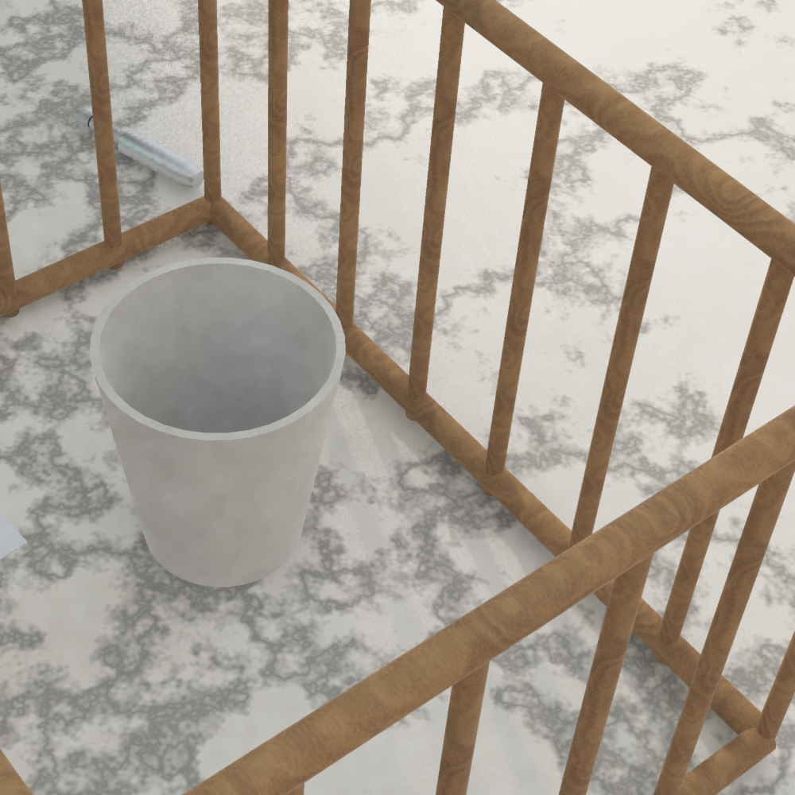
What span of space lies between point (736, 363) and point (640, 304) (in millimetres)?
192

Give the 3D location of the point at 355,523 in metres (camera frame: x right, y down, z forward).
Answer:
(-0.015, 0.046, 0.626)

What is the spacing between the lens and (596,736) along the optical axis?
0.442 meters

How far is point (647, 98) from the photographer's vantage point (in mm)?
810

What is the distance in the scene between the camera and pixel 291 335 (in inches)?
23.14

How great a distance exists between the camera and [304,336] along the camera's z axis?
58.3cm

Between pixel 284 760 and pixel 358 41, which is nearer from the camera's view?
pixel 284 760

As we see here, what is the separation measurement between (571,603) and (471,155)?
0.434 m

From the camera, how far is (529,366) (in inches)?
26.98

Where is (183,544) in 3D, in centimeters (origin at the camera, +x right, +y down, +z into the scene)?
(-7.3, 5.0, 58.1)

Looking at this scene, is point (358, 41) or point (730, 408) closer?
point (730, 408)

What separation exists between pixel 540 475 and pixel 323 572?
0.312 feet

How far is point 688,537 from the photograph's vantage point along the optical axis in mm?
543

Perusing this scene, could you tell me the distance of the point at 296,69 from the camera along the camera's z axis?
31.84 inches

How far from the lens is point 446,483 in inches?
25.25

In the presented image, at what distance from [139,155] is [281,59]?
144mm

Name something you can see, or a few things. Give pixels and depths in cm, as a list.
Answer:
- plug (151,153): 74.4 cm

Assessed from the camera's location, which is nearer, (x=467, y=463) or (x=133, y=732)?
(x=133, y=732)
